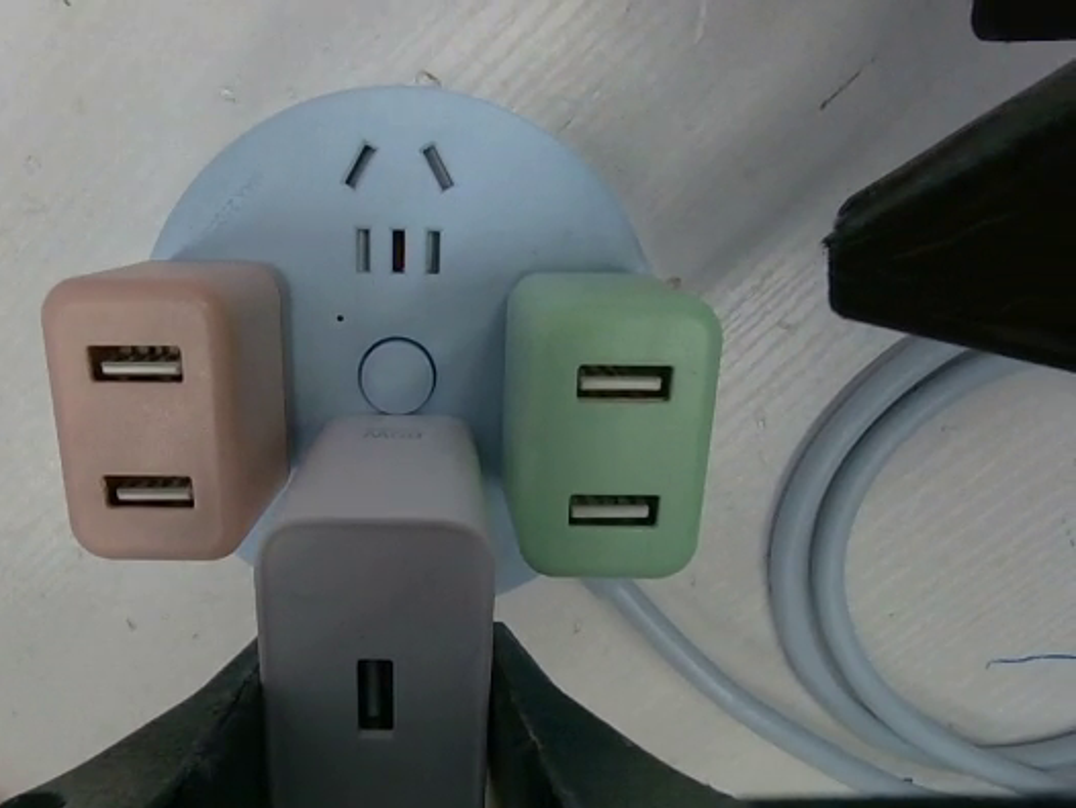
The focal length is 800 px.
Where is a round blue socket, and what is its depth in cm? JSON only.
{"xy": [395, 373], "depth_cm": 14.6}
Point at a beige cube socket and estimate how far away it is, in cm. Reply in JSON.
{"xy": [164, 352], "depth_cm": 10.7}
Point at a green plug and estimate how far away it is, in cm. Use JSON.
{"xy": [614, 352], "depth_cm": 10.4}
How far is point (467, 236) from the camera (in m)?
0.138
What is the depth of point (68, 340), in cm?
10.4
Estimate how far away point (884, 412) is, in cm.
17.7
